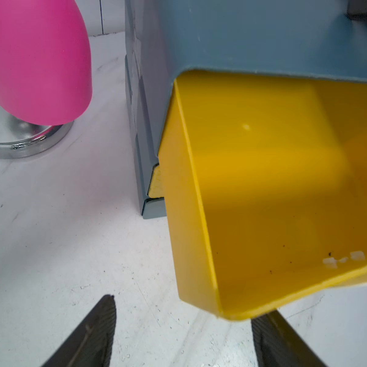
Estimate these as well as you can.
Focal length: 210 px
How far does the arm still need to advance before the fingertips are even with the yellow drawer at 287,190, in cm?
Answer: 8.7 centimetres
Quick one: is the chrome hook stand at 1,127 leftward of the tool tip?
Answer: Yes
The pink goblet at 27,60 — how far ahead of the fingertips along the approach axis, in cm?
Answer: 8.8 centimetres
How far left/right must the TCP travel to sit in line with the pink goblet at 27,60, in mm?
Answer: 95 millimetres left
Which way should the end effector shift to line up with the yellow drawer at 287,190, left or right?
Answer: Right
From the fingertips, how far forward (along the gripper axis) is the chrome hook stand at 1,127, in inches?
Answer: 7.6 inches
